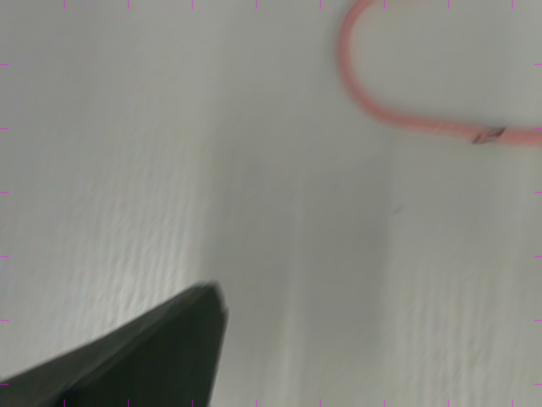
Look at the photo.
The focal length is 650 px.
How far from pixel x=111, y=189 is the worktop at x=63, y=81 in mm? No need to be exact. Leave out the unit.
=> 40
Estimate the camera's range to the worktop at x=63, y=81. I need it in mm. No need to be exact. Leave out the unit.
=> 241
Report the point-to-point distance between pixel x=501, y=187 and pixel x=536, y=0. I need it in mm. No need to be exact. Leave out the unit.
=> 76
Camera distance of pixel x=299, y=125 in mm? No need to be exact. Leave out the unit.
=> 241
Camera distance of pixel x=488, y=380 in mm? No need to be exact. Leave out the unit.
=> 237
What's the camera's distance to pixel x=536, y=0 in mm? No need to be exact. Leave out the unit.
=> 244
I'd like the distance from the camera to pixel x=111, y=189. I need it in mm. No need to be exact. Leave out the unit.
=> 239
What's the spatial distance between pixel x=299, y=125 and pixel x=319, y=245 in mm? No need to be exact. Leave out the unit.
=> 44
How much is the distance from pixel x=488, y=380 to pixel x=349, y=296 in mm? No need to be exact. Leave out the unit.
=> 64
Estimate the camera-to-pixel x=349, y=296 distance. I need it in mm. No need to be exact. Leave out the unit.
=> 238
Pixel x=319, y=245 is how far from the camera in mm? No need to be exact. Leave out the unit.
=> 239
